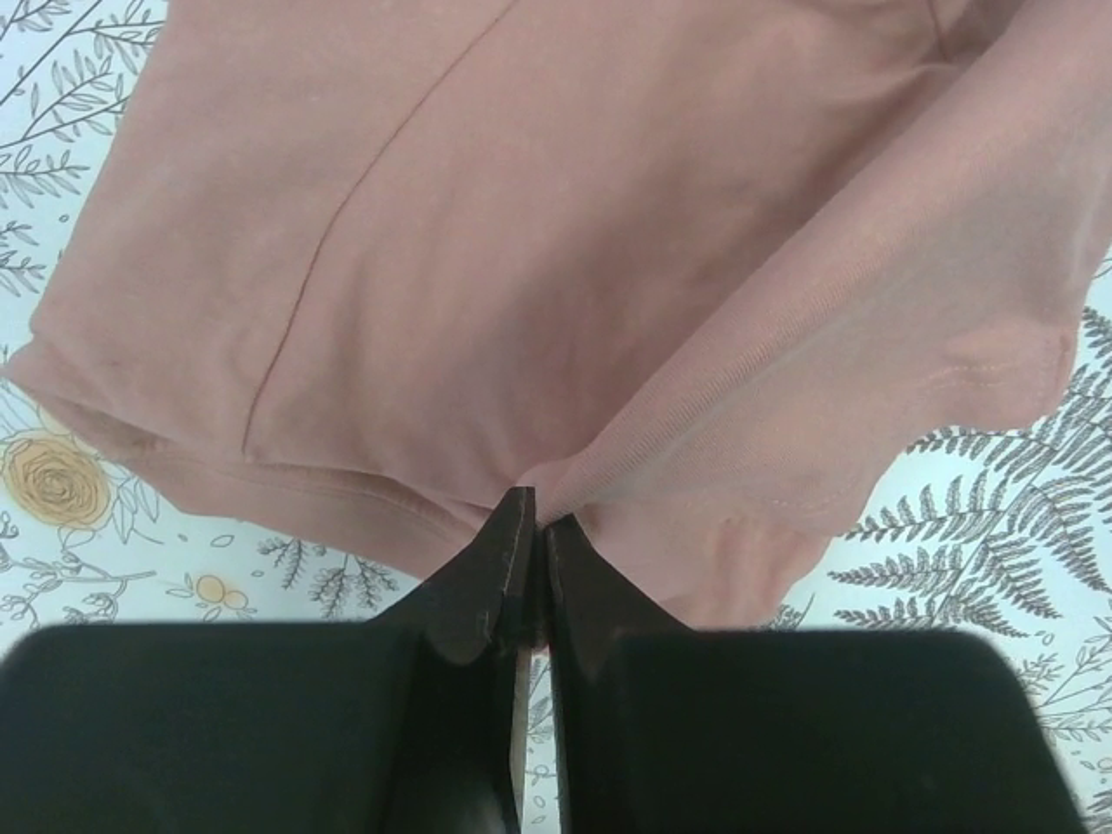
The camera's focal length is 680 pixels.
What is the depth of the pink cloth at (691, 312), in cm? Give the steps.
Physical size ~ 28.9 cm
Opposite edges: (37, 312), (1078, 312)
Apparent size = 1078 - 37 = 1041 px
Depth = focal length * physical size / apparent size = 680 * 28.9 / 1041 = 18.9 cm
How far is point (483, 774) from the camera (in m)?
0.061
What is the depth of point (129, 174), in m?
0.191
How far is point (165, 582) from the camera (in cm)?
25.6
